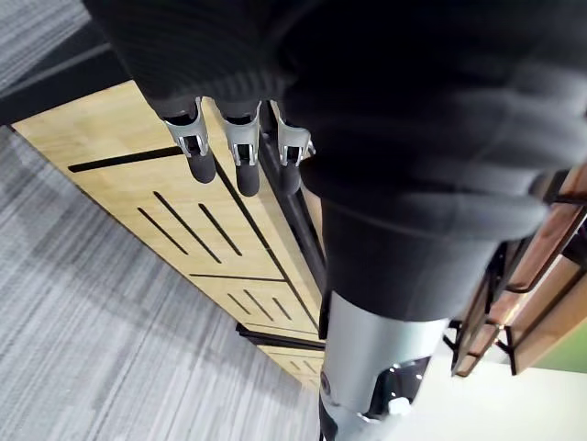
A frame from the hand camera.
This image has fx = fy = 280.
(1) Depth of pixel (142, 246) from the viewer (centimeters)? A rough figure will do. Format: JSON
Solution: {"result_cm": 87}
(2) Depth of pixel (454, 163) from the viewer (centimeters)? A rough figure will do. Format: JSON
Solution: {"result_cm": 5}
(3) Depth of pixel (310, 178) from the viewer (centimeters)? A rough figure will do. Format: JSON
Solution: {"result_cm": 7}
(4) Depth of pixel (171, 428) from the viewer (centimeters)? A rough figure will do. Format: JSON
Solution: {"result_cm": 95}
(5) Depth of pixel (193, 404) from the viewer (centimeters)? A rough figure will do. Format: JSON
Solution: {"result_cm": 105}
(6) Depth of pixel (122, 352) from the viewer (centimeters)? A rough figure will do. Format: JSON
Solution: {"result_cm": 80}
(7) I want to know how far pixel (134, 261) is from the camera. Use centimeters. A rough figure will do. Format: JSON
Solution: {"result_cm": 85}
